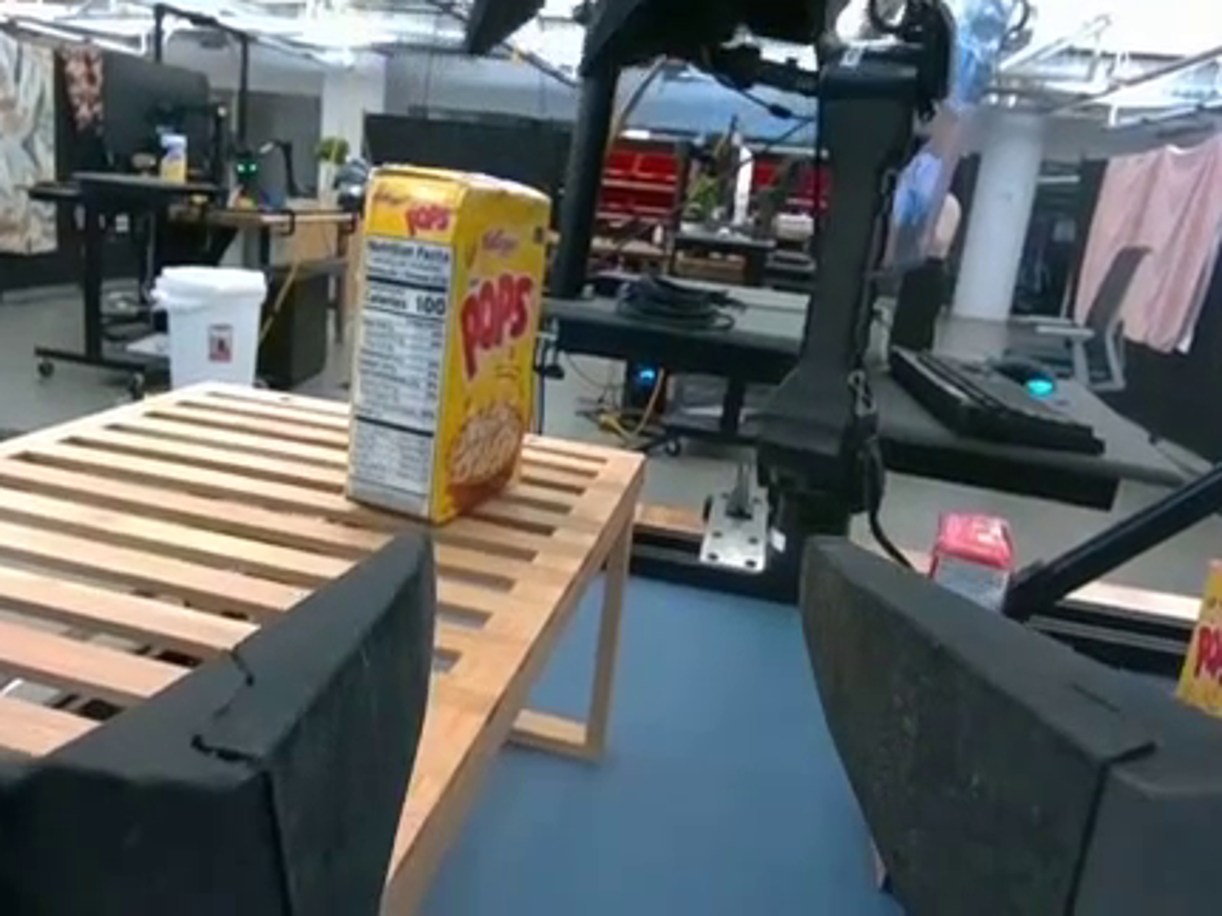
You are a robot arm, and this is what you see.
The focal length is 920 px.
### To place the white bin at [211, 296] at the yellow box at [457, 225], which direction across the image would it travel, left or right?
Right.

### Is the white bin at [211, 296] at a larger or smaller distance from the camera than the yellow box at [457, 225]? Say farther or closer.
Farther.

